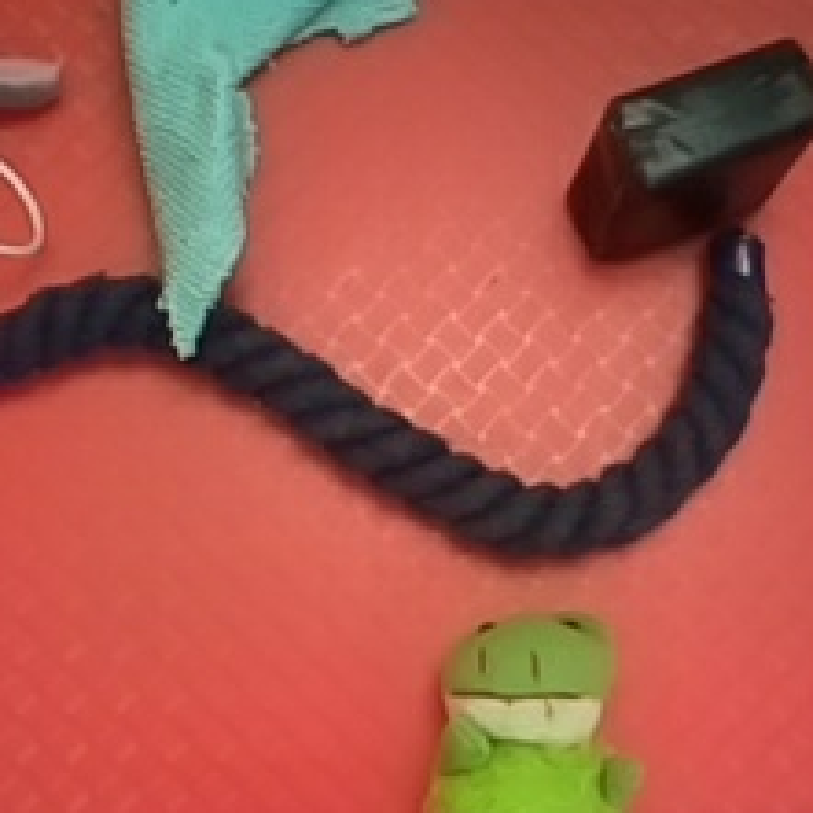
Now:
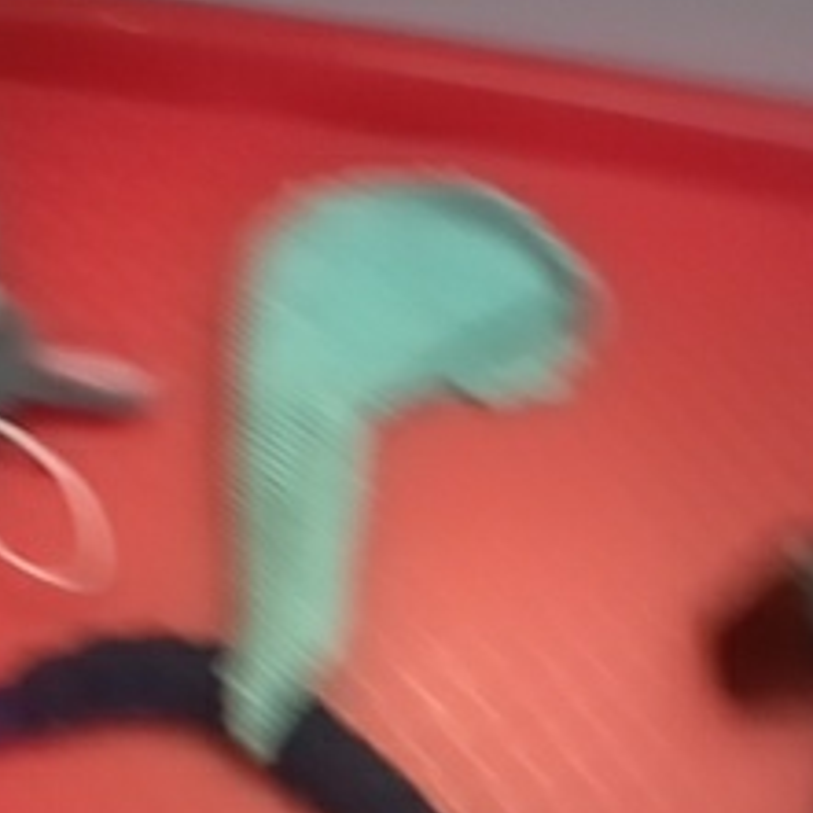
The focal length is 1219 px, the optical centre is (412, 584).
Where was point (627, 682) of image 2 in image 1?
[504, 257]
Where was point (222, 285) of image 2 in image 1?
out of view
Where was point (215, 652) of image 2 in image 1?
[154, 287]
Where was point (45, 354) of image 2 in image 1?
out of view
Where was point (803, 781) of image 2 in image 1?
[666, 317]
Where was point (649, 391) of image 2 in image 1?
out of view
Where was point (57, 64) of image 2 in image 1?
out of view
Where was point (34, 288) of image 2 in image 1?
out of view
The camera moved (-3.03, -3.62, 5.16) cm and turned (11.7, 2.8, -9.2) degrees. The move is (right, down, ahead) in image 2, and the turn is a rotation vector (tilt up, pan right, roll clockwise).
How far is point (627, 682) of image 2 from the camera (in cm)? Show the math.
Same point in image 1: (504, 257)
Lens distortion: small
With the camera's turn undone = (504, 257) rotated by (-11.7, -2.8, 9.2) degrees = (472, 526)
Parallax in y = 526 - 682 = -156 px
Pixels from centre = 526 - 584 = -58 px
Depth = (focal length · move down - pixels from centre · move ahead) / parallax = (1219 · (-3.62) - (-58) · 5.16) / (-156) = (-4412.78 - (-299.28)) / (-156) = -4113.5 / (-156) = 26.4 cm
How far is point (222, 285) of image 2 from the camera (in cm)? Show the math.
Same point in image 1: out of view, so can't triangulate
Estimated depth ≈ 27.9 cm
